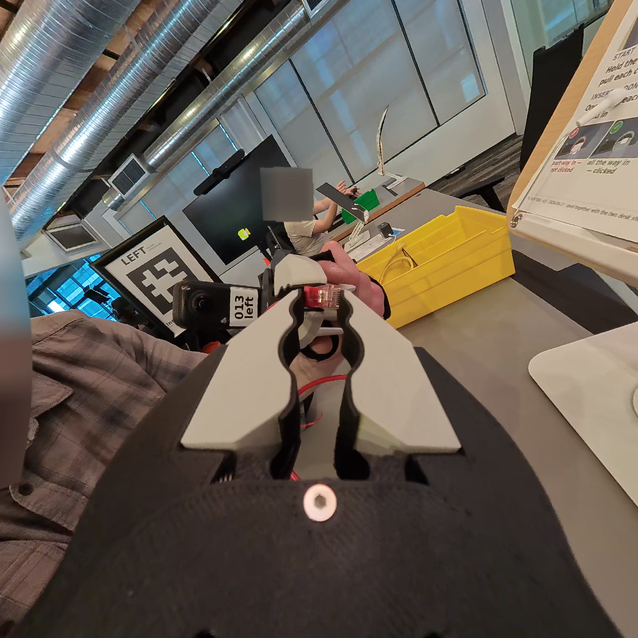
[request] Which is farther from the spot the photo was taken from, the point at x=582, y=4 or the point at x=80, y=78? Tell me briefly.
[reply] I think the point at x=582, y=4.
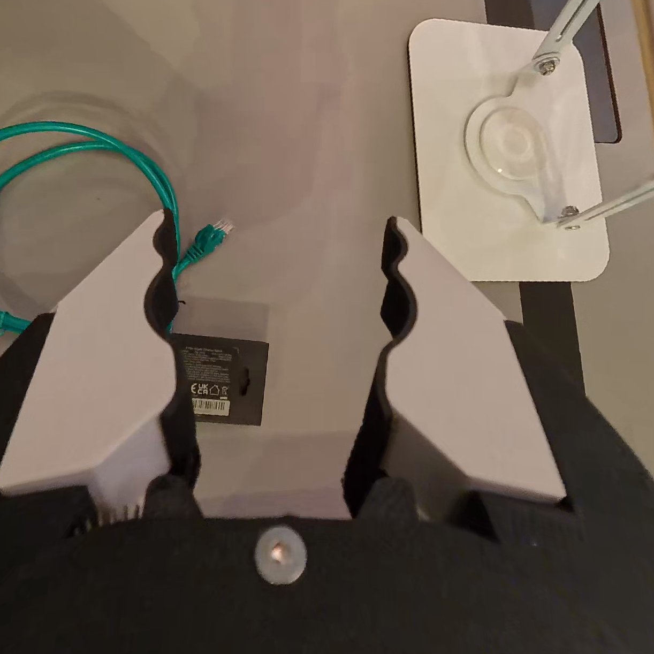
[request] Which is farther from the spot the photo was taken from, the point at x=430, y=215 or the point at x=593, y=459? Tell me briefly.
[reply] I think the point at x=430, y=215.
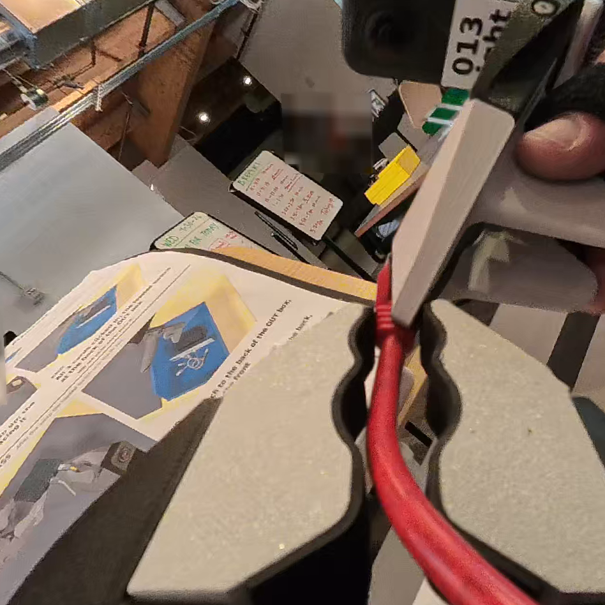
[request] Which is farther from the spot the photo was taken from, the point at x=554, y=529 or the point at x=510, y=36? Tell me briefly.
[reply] I think the point at x=510, y=36.
